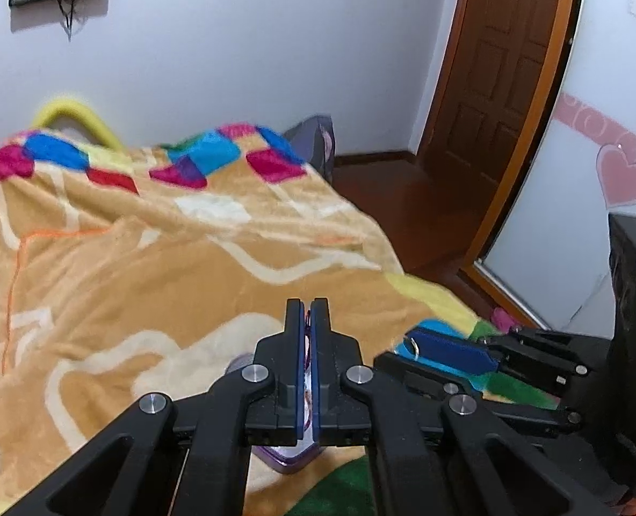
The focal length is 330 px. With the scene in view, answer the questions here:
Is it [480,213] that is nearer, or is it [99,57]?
[99,57]

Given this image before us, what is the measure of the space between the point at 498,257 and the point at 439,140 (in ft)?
3.528

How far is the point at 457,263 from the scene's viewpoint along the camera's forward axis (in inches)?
56.48

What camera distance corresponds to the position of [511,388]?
282 millimetres

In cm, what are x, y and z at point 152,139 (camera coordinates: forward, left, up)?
(123.3, 71.8, 50.1)

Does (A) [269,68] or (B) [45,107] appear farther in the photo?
(A) [269,68]

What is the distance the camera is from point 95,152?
573mm

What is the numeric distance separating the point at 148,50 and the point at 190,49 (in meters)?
0.180

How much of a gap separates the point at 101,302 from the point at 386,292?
1.016ft

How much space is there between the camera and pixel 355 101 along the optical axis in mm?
1700

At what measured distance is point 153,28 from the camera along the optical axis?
0.922m

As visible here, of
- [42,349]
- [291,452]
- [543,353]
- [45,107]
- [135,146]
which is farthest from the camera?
[135,146]

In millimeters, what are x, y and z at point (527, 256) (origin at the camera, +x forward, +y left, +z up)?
(1078, -798, -13)

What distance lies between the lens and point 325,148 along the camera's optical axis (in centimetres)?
144.2

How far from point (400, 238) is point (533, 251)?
0.633 meters

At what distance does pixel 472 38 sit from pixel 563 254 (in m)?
1.390

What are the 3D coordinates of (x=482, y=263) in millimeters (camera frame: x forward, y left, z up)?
(1278, -692, -36)

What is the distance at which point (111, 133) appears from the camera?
1.088 meters

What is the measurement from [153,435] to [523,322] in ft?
4.496

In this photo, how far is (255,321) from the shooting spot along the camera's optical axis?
314 mm

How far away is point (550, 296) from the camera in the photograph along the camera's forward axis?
1.017 metres

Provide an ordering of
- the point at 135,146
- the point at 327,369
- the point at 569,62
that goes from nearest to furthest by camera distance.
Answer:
the point at 327,369
the point at 569,62
the point at 135,146

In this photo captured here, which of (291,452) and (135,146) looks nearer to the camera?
(291,452)
